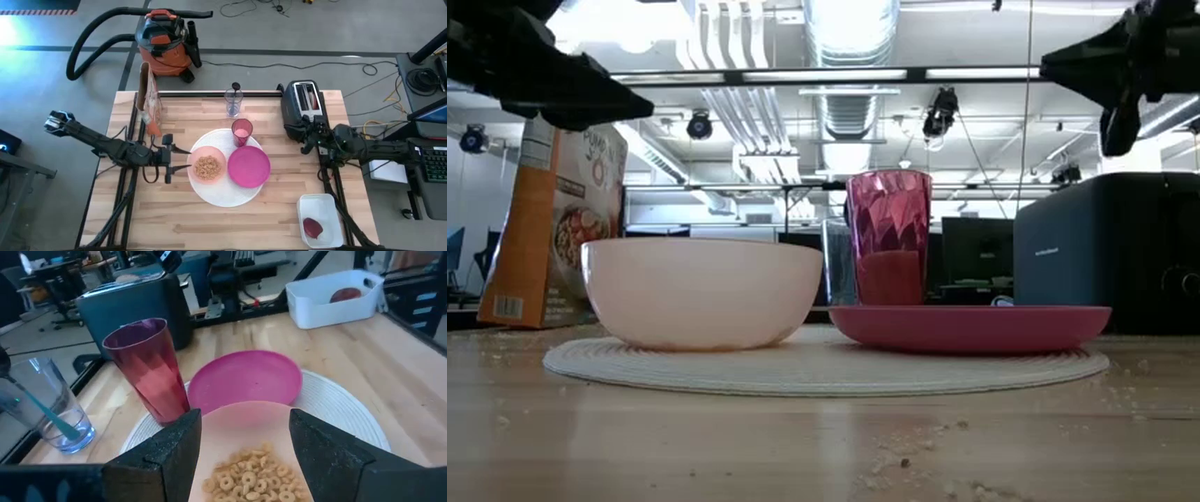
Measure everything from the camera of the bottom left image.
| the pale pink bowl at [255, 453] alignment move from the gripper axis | 2.6 cm to the right; 12.5 cm down |
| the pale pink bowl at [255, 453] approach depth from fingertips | 13.2 cm |
